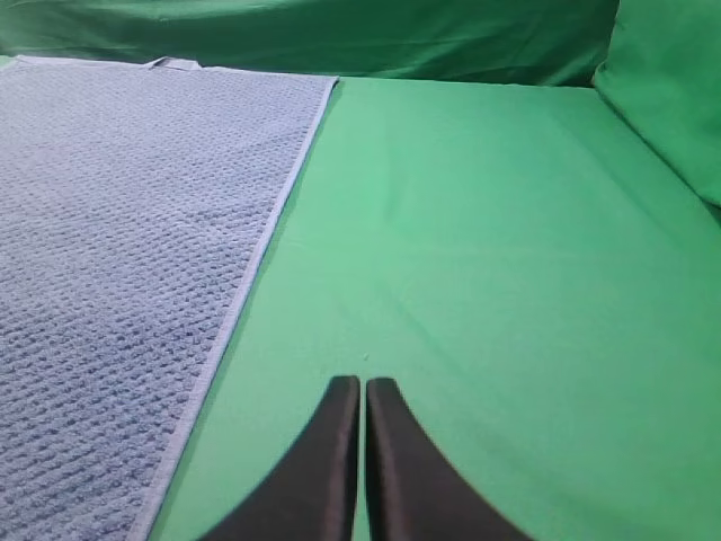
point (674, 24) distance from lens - 577 mm
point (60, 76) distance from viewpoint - 690 mm
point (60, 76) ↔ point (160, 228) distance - 310 mm
